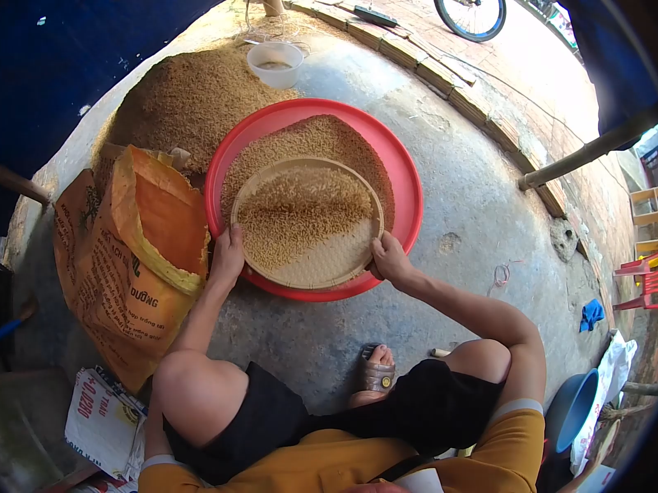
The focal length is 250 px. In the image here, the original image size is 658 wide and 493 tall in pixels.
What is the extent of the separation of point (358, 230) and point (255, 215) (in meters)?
0.186

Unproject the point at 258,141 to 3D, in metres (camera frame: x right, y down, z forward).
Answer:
(-0.165, -0.256, 0.557)

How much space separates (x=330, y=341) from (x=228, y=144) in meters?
0.510

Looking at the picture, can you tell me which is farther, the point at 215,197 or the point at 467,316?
the point at 215,197

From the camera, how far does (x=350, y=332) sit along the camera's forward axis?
58.9 cm

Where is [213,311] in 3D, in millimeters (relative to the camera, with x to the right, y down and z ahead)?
(-175, 101, 351)

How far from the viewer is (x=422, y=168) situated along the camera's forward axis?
0.710m

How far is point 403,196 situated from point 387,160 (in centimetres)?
10.6

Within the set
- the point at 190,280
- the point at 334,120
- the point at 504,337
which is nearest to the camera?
the point at 504,337

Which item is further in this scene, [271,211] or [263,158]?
[263,158]

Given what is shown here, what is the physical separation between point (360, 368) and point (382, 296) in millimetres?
186

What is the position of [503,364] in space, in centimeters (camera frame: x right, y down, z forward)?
(21.5, 13.9, 22.6)

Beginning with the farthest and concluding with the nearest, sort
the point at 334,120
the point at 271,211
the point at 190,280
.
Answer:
the point at 334,120 → the point at 271,211 → the point at 190,280

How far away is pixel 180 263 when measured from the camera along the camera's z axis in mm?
530

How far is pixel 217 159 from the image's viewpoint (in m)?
0.477

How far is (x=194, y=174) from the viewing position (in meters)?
0.558

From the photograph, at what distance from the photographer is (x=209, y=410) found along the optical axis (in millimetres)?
191

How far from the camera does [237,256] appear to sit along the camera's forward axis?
37.2 centimetres

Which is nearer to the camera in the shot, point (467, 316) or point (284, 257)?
point (467, 316)

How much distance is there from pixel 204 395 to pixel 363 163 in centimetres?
58.3

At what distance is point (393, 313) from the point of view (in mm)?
611

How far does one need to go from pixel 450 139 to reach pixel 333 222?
616 millimetres

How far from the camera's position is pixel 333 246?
17.28 inches
